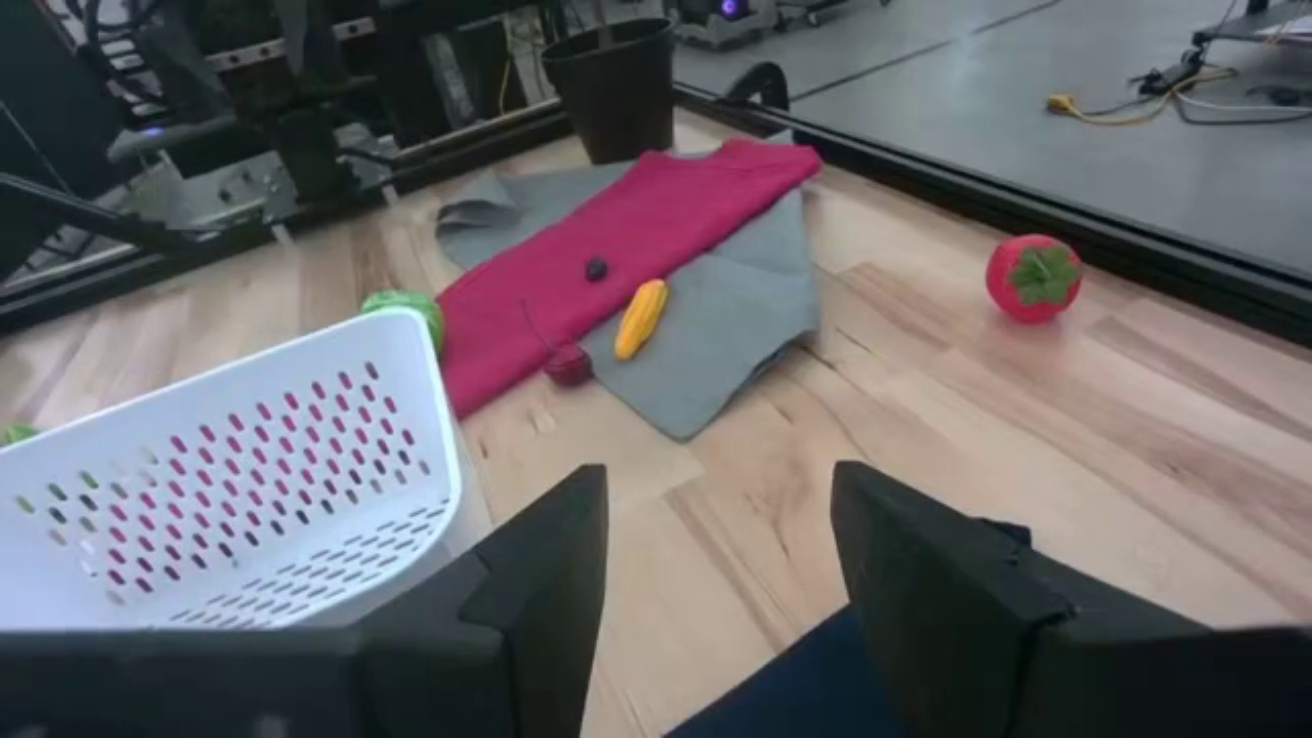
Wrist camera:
How far off is the red strawberry @ (1036, 269) from whoever took this picture?
A) 97 millimeters
B) 168 millimeters
C) 511 millimeters
D) 293 millimeters
D) 293 millimeters
How far off is the navy cloth @ (812, 695) from whoever took this picture?
A) 323 millimeters
B) 190 millimeters
B) 190 millimeters
I'd like to know the width of the red strawberry @ (1036, 269).
A) 56 millimeters
B) 28 millimeters
C) 78 millimeters
D) 39 millimeters
D) 39 millimeters
